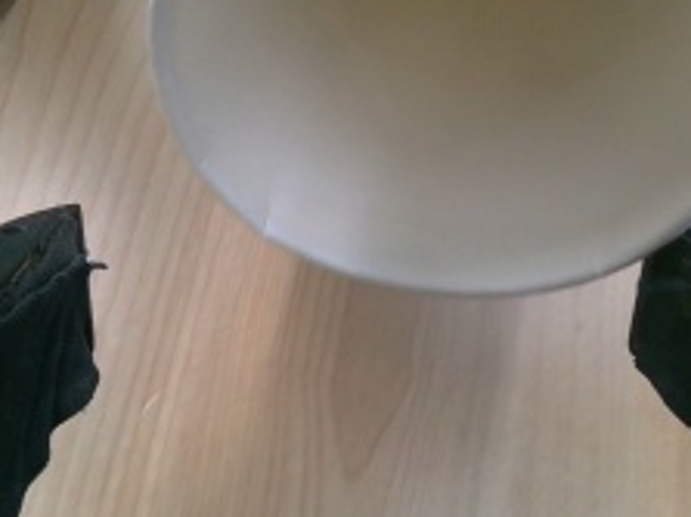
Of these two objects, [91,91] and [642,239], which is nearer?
[642,239]

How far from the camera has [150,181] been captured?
0.194 m

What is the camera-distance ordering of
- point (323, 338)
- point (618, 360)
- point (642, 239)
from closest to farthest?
point (642, 239)
point (323, 338)
point (618, 360)

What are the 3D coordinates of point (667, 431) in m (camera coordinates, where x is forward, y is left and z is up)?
(0.213, -0.097, -0.052)

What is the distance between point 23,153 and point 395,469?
0.138 m

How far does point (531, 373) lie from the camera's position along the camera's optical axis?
0.680 ft

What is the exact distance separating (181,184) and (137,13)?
0.199 ft

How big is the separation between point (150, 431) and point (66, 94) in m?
0.102

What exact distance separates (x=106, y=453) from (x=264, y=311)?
0.056m

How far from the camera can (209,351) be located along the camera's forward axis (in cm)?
18.4

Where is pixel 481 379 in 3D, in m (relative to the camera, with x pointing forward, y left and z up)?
(0.203, -0.039, -0.035)

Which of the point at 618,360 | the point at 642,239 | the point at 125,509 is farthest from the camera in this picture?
the point at 618,360

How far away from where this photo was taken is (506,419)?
7.91 inches

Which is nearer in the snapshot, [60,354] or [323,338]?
[60,354]

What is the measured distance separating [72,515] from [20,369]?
10.7 cm

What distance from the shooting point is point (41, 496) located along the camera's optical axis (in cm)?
16.3

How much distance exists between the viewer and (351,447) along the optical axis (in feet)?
0.613

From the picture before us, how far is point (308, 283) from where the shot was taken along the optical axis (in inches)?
7.77

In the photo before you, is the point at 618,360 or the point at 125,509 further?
the point at 618,360

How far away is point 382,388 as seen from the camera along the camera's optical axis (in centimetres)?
19.4

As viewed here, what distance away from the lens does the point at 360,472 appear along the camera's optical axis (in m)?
0.186

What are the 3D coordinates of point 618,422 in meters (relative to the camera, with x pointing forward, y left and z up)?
(0.210, -0.081, -0.049)
